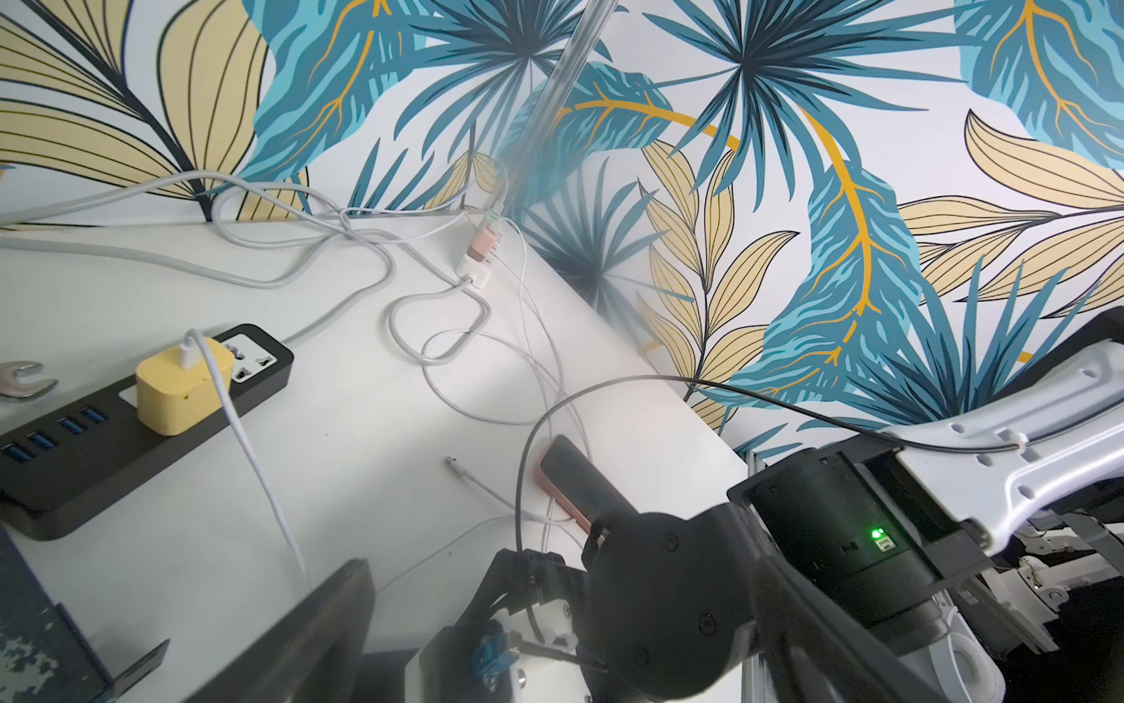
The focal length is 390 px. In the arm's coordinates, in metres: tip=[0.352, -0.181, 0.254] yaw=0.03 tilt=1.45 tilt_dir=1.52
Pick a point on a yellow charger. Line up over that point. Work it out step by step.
Yellow charger: pixel (177, 396)
Spot straight below the gripper: below the picture
Offset right in the picture ~ -0.153 m
Offset up in the picture ~ 0.121 m
Picture right, in the arm's axes = (cos(yaw), sin(yaw)) = (cos(0.03), sin(0.03)) = (1.000, 0.030)
Picture up, in the arm's axes = (-sin(yaw), cos(yaw)) = (-0.030, 1.000)
Move = offset right * picture right + offset up * picture up = -0.153 * (1.000, 0.030) + 0.121 * (-0.030, 1.000) = (-0.157, 0.116) m
New position = tip + move = (0.352, -0.181) + (-0.157, 0.116) = (0.195, -0.065) m
Distance to move = sqrt((-0.157)**2 + 0.116**2) = 0.195 m
Lined up already (within 0.02 m)? 0.195 >= 0.02, so no
